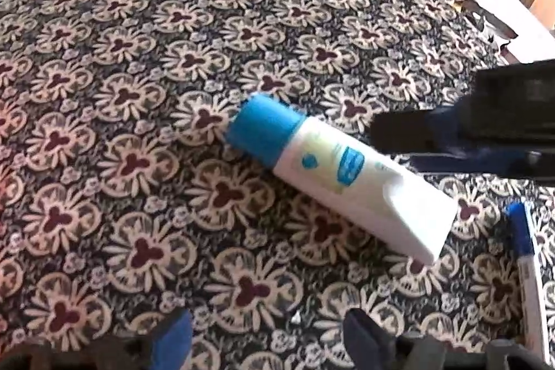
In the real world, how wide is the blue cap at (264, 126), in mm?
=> About 29 mm across.
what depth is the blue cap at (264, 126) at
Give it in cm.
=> Estimated at 20 cm.
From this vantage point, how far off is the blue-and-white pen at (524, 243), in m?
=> About 0.20 m from the camera.
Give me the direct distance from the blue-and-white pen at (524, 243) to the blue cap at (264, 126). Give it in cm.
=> Close to 16 cm.
